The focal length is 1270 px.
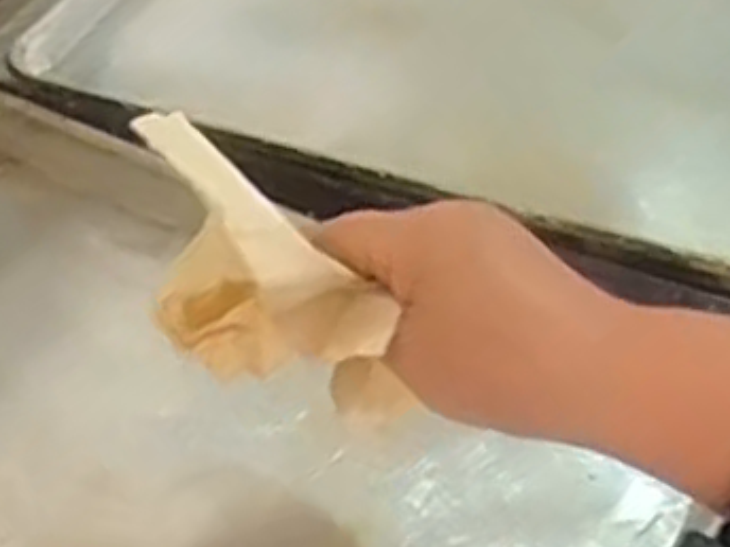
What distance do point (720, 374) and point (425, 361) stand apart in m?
0.091

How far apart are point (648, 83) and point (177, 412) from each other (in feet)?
1.528

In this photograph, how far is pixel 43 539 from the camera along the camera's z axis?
49.8 cm

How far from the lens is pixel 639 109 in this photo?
843 millimetres

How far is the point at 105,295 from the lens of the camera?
57.9 cm

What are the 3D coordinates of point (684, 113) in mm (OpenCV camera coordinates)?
(212, -106, 832)

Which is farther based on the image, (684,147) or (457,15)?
(457,15)

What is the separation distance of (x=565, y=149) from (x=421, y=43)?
144 millimetres

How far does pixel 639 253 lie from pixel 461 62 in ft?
0.787

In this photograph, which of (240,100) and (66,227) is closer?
(66,227)

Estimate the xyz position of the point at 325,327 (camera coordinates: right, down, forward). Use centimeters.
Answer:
(-1.3, 1.8, 41.7)

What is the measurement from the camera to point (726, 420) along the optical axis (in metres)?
0.356

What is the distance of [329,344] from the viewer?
1.351 ft

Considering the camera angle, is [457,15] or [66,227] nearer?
[66,227]

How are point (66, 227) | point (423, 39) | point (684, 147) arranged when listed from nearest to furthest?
point (66, 227)
point (684, 147)
point (423, 39)

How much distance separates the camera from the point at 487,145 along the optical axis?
81.3 centimetres

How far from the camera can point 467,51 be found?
2.885 ft

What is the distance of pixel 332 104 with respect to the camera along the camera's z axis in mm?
843

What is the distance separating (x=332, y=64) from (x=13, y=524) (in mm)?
457

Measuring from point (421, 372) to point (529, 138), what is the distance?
0.449m

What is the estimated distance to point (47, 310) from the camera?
0.573 meters

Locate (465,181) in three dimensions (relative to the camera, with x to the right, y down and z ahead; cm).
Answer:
(6.3, -5.7, 78.8)

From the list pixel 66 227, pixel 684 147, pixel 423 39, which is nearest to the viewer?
pixel 66 227
